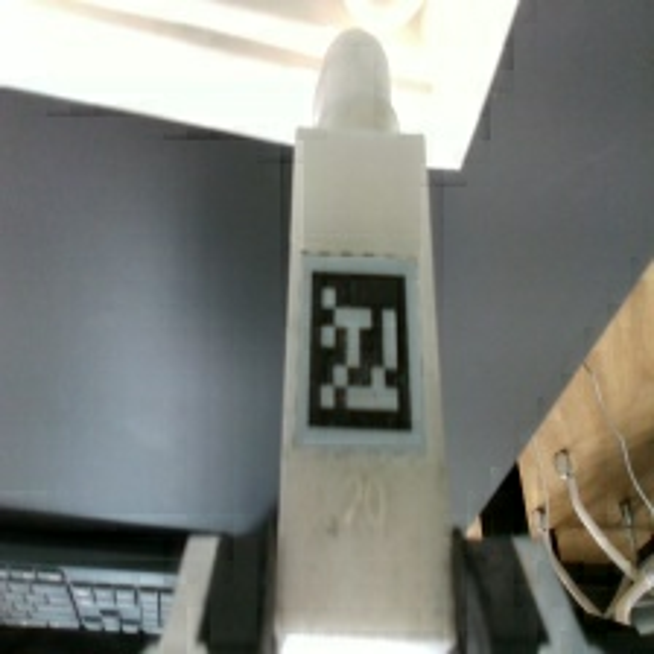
The z-distance from the camera to pixel <217, 179> is 8.9 inches.
Between pixel <602, 348> and pixel <179, 480>, the one lying at greater depth is pixel <602, 348>.
Out of pixel <21, 182> and pixel <620, 474>, the one further from the camera is pixel <620, 474>.
